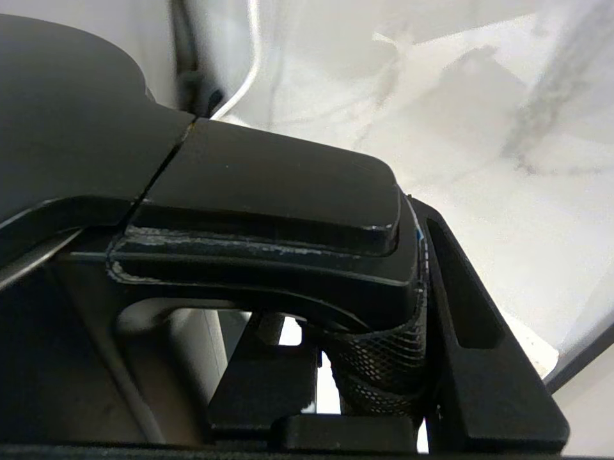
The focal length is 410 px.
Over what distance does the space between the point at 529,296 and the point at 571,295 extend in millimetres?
36

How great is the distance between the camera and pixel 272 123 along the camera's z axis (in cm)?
52.1

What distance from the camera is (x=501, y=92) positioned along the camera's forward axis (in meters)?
0.31

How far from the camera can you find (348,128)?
435 mm

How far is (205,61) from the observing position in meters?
0.57

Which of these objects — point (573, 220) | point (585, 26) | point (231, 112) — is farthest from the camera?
point (231, 112)

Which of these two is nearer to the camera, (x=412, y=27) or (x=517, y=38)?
(x=517, y=38)

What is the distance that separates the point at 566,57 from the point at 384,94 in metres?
0.16

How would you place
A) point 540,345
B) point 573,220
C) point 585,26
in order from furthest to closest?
point 540,345 > point 573,220 > point 585,26

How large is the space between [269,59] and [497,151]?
0.924 feet

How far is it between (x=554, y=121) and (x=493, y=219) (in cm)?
9.9

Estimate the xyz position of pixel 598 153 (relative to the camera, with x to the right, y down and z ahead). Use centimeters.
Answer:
(20.9, -5.5, 28.0)

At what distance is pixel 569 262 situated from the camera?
0.32m

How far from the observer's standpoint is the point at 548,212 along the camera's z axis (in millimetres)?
324

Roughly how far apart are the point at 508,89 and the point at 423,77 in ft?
0.24

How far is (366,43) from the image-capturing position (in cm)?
37.7

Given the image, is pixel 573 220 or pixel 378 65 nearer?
pixel 573 220

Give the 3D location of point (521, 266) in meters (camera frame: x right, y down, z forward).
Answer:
(0.192, 0.033, 0.357)

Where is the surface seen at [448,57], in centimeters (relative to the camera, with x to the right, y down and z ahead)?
(11.5, -14.0, 32.8)

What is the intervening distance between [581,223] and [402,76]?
0.19 meters

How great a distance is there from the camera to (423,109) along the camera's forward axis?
0.36 meters

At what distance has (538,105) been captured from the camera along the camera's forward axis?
29.5cm
